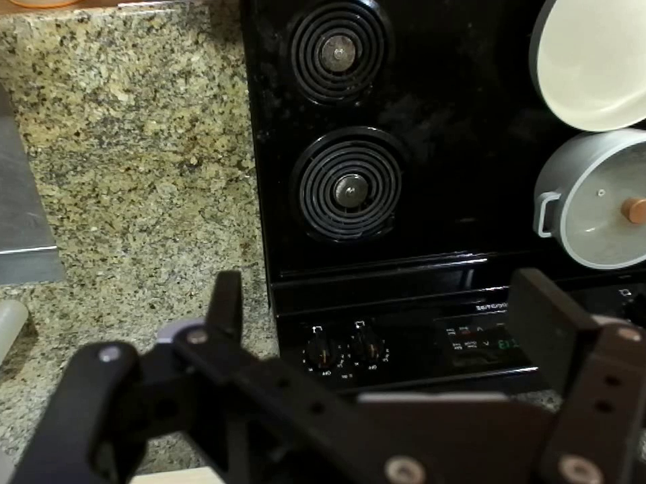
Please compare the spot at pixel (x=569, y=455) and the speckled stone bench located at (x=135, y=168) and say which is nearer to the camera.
The spot at pixel (x=569, y=455).
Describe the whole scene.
A black electric stove with coil burners sits beside a speckled stone countertop. Pale cookware is at the right of the stove, and the dark jaws of a gripper reach in from the bottom of the picture.
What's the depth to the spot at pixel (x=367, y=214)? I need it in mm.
936 mm.
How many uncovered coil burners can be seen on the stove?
Two uncovered coil burners can be seen.
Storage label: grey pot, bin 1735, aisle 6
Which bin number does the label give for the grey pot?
Bin 1735.
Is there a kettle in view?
No, there is no kettle in view.
